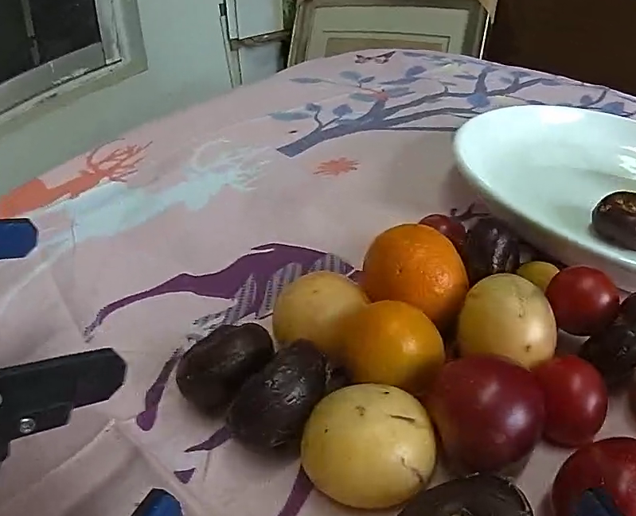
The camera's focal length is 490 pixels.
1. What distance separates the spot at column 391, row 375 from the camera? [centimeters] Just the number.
16.0
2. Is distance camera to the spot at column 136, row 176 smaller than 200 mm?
no
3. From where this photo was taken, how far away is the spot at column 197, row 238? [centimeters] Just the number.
30.2
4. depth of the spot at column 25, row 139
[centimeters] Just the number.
108.1
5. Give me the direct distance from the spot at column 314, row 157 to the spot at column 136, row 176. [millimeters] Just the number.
151
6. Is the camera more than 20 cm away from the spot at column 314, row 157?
yes
